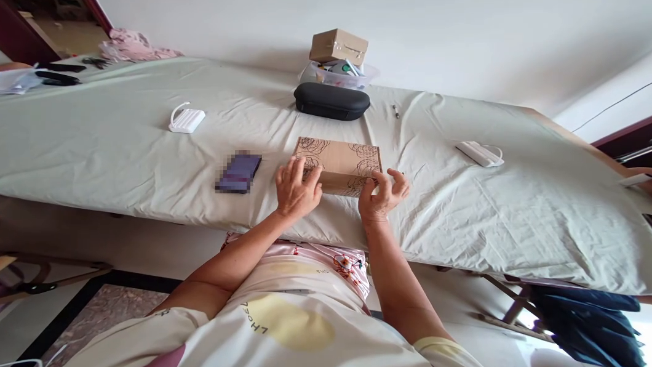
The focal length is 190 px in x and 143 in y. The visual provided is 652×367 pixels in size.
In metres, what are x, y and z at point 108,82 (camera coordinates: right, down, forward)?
(-0.868, -0.536, 0.667)

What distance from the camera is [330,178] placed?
422mm

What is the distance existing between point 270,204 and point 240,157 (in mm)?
210

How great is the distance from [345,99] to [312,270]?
720 mm

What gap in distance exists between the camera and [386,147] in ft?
2.32

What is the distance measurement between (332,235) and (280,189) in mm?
175

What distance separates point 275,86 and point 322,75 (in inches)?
9.12

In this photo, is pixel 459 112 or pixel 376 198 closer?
pixel 376 198

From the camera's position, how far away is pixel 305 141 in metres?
0.48

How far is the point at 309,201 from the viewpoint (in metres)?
0.38

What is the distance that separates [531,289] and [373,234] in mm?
808

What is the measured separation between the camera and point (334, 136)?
70.0 cm

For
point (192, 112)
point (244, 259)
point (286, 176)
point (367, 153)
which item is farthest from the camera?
point (192, 112)

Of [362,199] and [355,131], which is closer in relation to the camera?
[362,199]

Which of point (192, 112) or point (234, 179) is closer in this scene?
point (234, 179)

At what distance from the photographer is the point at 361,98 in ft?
2.45

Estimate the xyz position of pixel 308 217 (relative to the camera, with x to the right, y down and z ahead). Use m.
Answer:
(-0.042, 0.105, 0.444)

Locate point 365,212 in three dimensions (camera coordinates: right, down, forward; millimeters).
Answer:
(79, 79, 414)

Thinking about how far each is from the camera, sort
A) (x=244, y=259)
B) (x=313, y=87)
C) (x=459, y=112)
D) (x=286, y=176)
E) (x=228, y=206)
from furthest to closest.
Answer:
(x=459, y=112) > (x=313, y=87) > (x=228, y=206) > (x=286, y=176) > (x=244, y=259)

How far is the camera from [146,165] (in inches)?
17.48

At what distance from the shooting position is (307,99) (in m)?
0.72

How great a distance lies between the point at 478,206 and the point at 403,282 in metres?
0.39

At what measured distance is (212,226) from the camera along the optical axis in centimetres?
39.7
